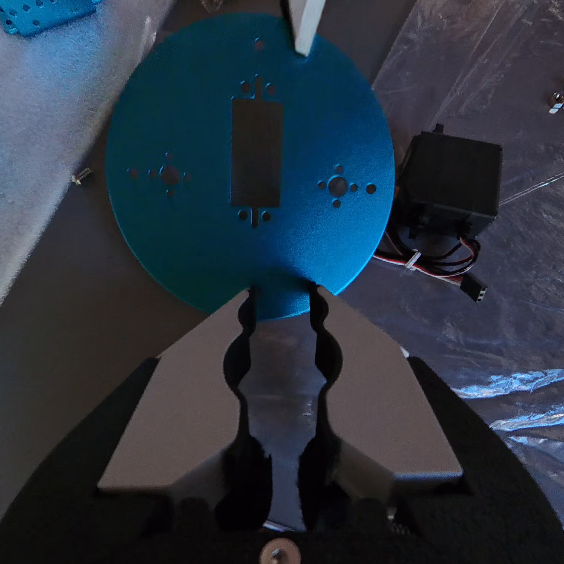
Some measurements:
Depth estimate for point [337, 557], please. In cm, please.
Estimated at 5 centimetres.
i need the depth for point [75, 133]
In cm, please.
About 19 centimetres from the camera.
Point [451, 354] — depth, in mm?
Close to 150 millimetres.
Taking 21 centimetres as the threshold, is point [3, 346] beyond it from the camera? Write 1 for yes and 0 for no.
0
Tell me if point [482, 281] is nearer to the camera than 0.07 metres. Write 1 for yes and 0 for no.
0
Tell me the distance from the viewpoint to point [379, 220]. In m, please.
I'd say 0.15 metres.
